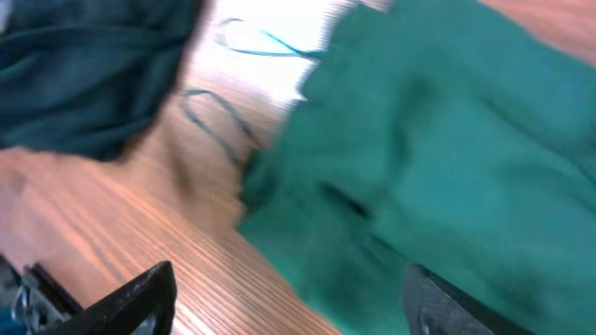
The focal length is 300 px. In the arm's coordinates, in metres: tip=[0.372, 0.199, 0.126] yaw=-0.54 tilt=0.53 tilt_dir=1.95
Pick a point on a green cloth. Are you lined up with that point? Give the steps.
Green cloth: at (425, 168)
Going straight down, the gripper lands at: (373, 196)
Gap right in the image ≈ 0.032 m
Gap up in the image ≈ 0.022 m
Image right, in the arm's axes = (cos(yaw), sin(yaw)) = (cos(-0.54), sin(-0.54)) = (0.858, -0.514)
Image up, in the arm's axes = (-sin(yaw), cos(yaw)) = (0.514, 0.858)
Move = gap right × image right + gap up × image up = 0.032 × (0.858, -0.514) + 0.022 × (0.514, 0.858) = (0.039, 0.002) m
Target = tip + move = (0.372, 0.199) + (0.039, 0.002) = (0.411, 0.201) m
Length of the move = √(0.039² + 0.002²) = 0.039 m
Lined up (within 0.02 m)? 0.039 ≥ 0.02, so no
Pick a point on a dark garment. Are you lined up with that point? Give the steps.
Dark garment: at (91, 50)
Going straight down, the gripper lands at: (373, 196)
Gap right in the image ≈ -0.256 m
Gap up in the image ≈ 0.119 m
Image right, in the arm's axes = (cos(yaw), sin(yaw)) = (cos(-0.54), sin(-0.54)) = (0.858, -0.514)
Image up, in the arm's axes = (-sin(yaw), cos(yaw)) = (0.514, 0.858)
Move = gap right × image right + gap up × image up = -0.256 × (0.858, -0.514) + 0.119 × (0.514, 0.858) = (-0.158, 0.234) m
Target = tip + move = (0.372, 0.199) + (-0.158, 0.234) = (0.214, 0.433) m
Length of the move = √((-0.158)² + 0.234²) = 0.282 m
Lined up (within 0.02 m)? 0.282 ≥ 0.02, so no
